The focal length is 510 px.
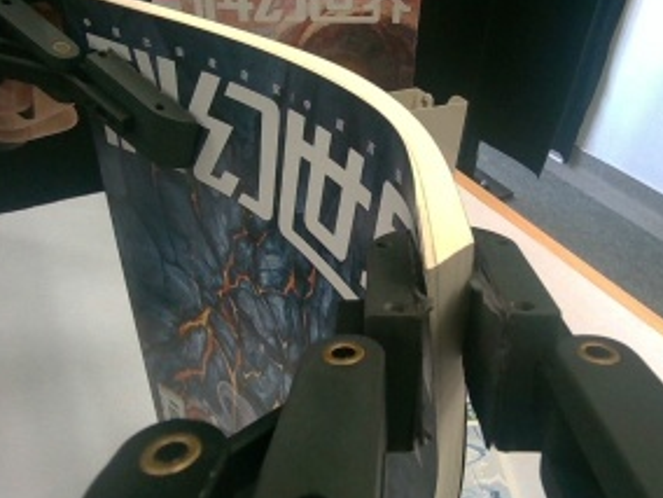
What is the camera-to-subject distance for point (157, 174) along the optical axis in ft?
0.639

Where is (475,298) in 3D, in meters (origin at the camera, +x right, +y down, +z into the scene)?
(0.023, 0.008, 0.080)

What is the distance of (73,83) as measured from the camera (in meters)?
0.171

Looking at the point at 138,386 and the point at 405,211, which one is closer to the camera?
the point at 405,211

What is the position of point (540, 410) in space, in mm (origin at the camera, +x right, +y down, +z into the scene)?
(29, 23, 69)

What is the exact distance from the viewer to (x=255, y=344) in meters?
0.188

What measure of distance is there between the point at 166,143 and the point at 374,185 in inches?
3.62

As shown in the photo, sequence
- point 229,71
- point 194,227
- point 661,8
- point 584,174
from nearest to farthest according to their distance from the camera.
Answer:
1. point 229,71
2. point 194,227
3. point 661,8
4. point 584,174

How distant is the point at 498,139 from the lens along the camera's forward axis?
1609 millimetres

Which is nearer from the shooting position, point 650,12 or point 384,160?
point 384,160

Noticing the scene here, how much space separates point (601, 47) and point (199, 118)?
1.898 meters

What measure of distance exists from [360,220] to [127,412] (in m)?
0.315

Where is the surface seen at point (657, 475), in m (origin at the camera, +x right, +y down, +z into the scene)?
(0.031, 0.021, 0.044)

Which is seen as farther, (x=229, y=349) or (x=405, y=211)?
(x=229, y=349)

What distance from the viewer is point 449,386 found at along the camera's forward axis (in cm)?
8.7

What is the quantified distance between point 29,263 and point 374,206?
475 mm

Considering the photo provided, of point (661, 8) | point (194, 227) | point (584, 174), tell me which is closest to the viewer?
point (194, 227)

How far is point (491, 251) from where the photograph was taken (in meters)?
0.089

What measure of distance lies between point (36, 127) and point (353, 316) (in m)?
0.197

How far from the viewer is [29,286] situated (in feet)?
1.535

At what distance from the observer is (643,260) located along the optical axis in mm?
1519

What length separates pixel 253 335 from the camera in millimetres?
187
